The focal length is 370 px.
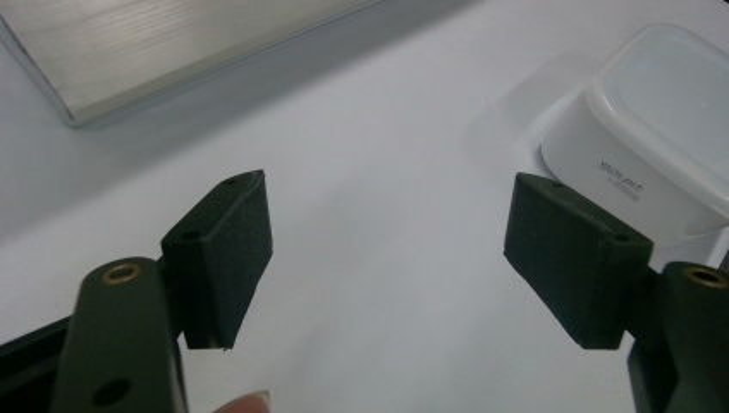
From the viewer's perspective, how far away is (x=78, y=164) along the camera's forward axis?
0.656 ft

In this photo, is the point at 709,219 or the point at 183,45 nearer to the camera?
the point at 709,219

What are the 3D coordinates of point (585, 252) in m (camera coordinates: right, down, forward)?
(0.047, 0.010, 0.079)

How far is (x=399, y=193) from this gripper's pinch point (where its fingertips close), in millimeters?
117

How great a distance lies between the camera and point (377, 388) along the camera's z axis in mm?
174

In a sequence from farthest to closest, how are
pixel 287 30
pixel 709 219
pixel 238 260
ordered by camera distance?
pixel 287 30
pixel 709 219
pixel 238 260

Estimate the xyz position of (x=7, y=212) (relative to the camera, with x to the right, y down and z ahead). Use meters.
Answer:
(-0.175, 0.003, 0.182)

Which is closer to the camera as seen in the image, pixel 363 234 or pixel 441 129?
pixel 363 234

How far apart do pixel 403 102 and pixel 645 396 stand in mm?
227

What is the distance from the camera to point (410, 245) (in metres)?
0.212

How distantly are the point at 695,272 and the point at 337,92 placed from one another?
0.224 meters

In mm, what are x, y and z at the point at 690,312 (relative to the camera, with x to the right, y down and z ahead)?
(53, 17, 61)

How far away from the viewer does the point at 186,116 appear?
226 mm

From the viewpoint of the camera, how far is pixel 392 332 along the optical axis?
0.187m

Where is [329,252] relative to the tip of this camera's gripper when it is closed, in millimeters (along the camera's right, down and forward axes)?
(-29, 22, 90)

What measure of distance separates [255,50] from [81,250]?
0.161m

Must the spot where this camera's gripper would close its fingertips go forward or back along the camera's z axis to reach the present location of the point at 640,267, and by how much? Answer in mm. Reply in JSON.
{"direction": "back", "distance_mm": 38}

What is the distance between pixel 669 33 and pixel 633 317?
25.9 centimetres

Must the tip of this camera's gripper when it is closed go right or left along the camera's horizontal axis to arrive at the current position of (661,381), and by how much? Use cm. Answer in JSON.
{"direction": "right", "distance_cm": 3.9}

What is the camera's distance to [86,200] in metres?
0.191

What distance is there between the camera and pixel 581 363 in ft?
0.646

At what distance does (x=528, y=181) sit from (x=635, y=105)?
15.2 centimetres

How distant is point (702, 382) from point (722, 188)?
0.613 ft

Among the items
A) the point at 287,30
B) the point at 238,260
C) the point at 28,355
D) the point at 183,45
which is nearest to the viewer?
the point at 28,355

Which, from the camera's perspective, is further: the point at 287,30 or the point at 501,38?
the point at 501,38

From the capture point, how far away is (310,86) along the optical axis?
0.836 ft

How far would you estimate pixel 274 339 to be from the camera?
176 millimetres
